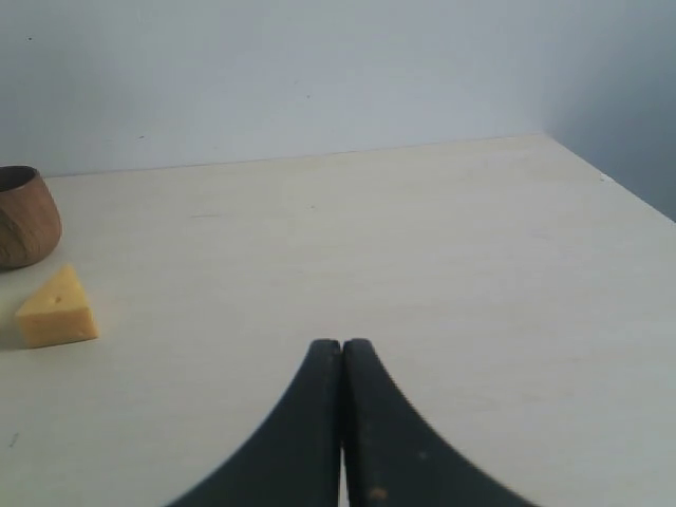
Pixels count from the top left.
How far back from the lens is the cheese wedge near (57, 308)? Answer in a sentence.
The distance between the lens and the cheese wedge near (57, 308) is 378 millimeters.
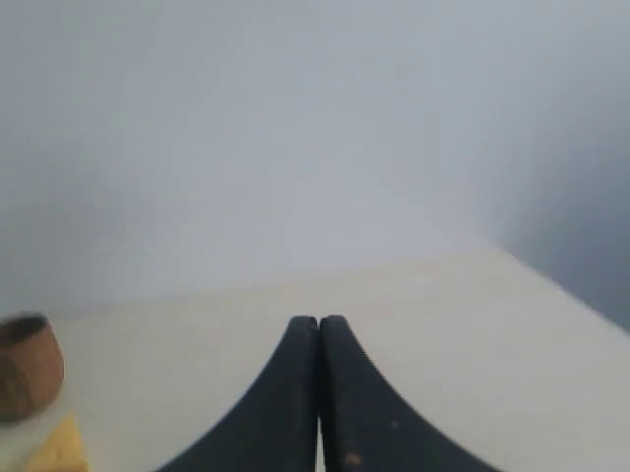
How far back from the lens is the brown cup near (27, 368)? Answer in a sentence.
The distance between the lens and the brown cup near (27, 368) is 465 millimeters.
